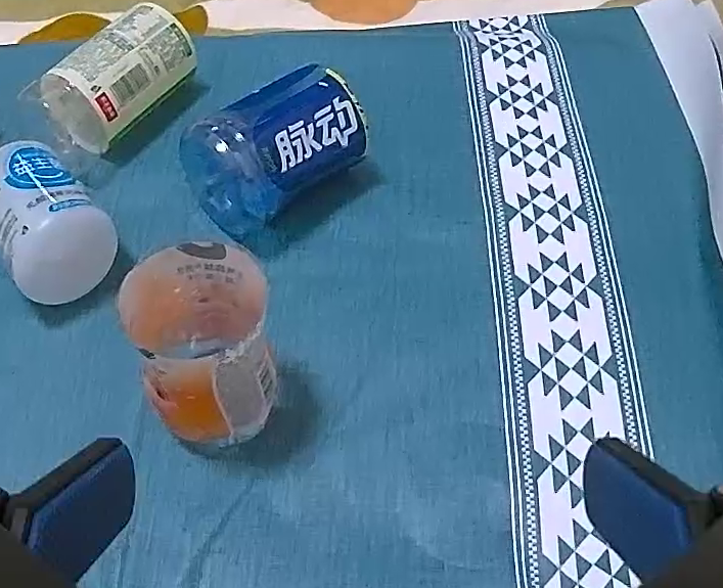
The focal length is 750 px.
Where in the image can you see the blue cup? 277,156
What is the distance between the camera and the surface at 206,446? about 344mm
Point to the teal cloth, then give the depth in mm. 393,356, 372mm
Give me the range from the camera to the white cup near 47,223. about 346mm
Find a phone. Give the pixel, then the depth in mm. no phone visible
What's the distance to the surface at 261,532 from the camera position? about 320mm
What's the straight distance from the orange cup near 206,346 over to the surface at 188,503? about 94mm
